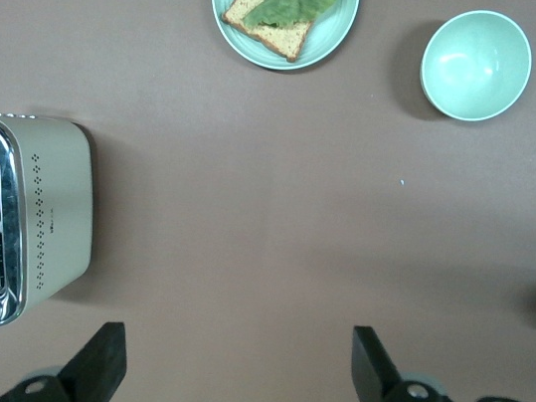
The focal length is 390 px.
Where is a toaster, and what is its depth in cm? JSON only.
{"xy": [16, 169], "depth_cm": 42.1}
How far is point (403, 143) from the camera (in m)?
0.556
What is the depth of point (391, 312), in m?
0.597
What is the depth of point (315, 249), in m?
0.589
